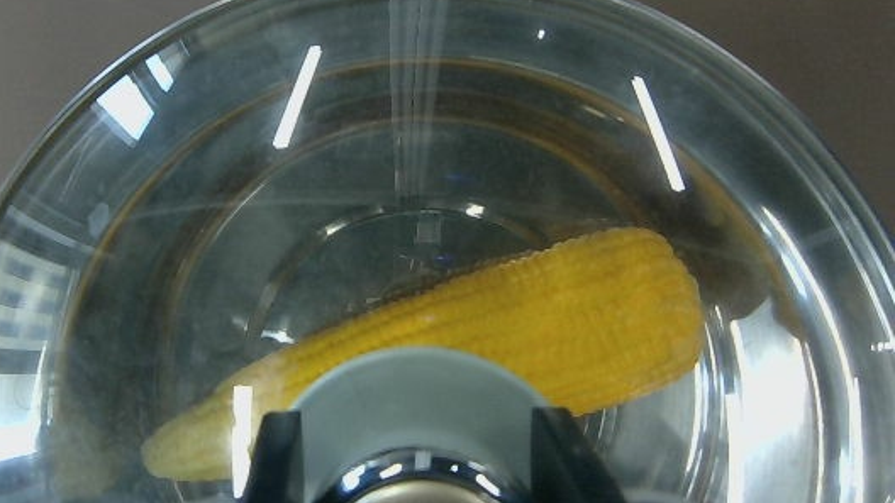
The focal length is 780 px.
The TCP must translate sideways to align with the corn near x=522, y=315, by 4 centimetres right.
The axial distance from the jaws to the corn near x=522, y=315 is 7 centimetres.
